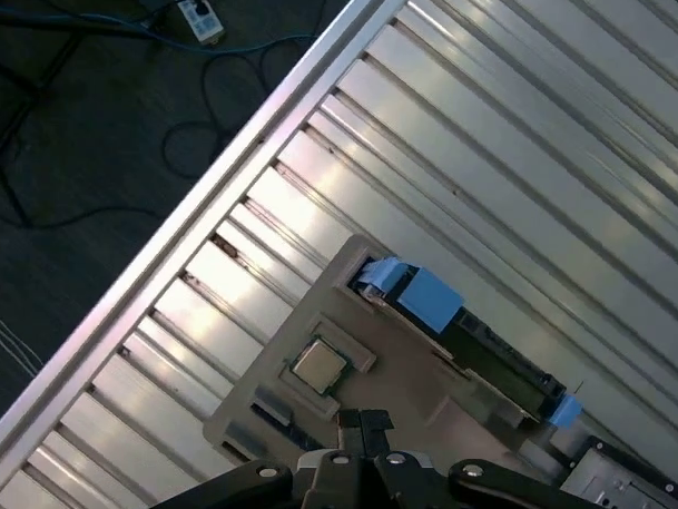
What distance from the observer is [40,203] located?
3.839 feet

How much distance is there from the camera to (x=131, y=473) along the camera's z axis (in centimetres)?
35.3

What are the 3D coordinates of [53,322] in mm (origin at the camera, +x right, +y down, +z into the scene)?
(-765, 182, 1161)

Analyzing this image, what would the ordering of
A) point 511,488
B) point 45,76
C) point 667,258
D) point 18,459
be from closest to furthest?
point 511,488 < point 18,459 < point 667,258 < point 45,76

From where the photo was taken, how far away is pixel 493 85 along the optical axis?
15.00 inches

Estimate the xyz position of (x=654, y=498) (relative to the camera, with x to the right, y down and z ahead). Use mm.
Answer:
(219, 170, 304)

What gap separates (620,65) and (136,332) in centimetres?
47.3

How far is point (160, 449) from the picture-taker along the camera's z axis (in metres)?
0.356

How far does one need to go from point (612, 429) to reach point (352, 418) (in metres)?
0.328

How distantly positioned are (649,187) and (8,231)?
1.399 m

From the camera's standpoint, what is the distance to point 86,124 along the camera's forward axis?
118.2cm

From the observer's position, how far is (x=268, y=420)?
0.326 m

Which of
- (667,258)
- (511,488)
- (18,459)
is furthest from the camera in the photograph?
(667,258)

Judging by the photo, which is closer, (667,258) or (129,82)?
(667,258)

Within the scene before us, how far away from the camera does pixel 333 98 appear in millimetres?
375

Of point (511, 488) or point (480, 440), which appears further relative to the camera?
point (480, 440)

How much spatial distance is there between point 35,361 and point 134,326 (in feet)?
3.448

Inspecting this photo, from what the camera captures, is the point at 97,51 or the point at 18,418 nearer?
the point at 18,418

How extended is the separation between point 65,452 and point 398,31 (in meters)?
0.448

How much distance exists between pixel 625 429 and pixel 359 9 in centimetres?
42.4

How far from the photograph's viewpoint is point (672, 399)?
37.9 centimetres

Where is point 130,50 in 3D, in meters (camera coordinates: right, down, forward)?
(-0.570, -0.558, 1.196)

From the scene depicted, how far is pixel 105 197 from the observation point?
1177 millimetres
